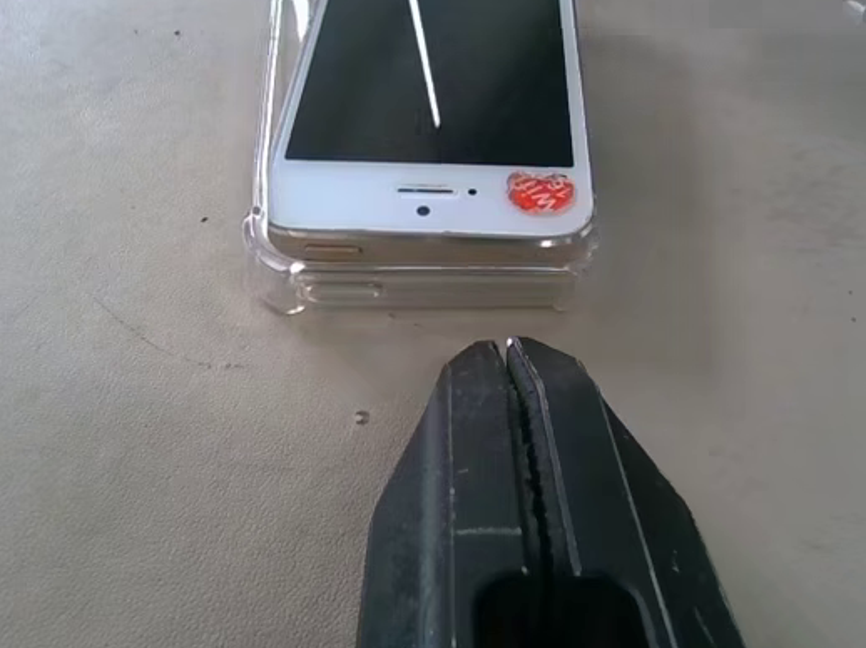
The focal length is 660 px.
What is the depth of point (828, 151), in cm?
14.2
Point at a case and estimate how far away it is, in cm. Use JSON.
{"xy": [286, 284], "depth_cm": 10.9}
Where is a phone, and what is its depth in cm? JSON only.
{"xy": [417, 167], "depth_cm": 10.9}
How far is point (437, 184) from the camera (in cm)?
10.7
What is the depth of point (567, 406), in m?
0.07
